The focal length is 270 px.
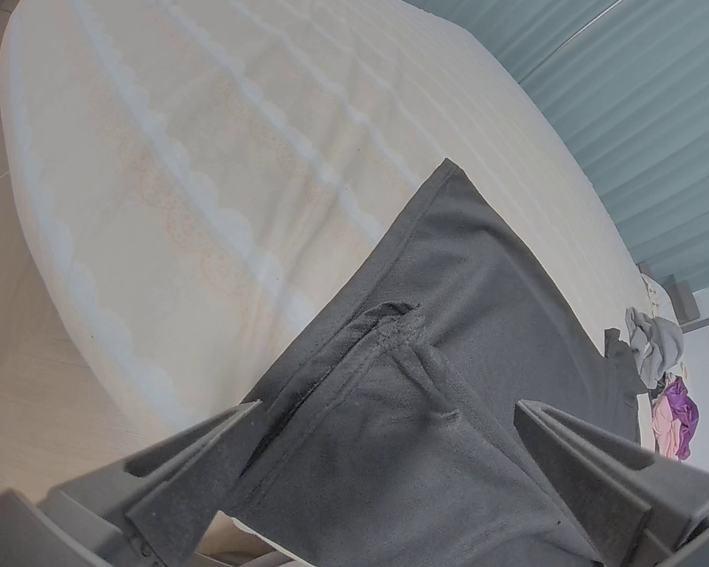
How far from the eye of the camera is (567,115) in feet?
3.320

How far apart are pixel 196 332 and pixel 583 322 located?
1.448 feet

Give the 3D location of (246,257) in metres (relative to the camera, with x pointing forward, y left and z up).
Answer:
(0.135, 0.055, 0.013)

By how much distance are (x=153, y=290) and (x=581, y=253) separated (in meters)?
0.599

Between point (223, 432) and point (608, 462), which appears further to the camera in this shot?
point (223, 432)

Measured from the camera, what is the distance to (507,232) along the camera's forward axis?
0.808 ft

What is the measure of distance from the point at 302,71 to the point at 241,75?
0.199 feet

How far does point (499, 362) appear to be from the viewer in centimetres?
18.9

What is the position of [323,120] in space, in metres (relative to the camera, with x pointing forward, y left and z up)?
(0.195, 0.027, 0.127)

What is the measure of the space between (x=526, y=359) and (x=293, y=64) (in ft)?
1.099

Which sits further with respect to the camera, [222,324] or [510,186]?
[510,186]

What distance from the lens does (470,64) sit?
0.530m

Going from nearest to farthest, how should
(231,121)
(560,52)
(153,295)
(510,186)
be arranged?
(153,295) → (231,121) → (510,186) → (560,52)

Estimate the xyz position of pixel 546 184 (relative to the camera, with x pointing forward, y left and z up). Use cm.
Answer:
(43.4, -37.0, 19.4)

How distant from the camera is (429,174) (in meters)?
0.237

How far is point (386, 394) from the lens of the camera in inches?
5.45

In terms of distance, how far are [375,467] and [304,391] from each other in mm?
52

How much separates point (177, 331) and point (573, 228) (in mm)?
621

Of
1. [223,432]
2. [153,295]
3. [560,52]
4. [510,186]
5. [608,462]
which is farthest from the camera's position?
[560,52]

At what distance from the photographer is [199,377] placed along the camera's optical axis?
0.361 feet

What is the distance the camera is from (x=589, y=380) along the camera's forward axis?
0.258m

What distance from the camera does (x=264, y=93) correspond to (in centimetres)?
17.5
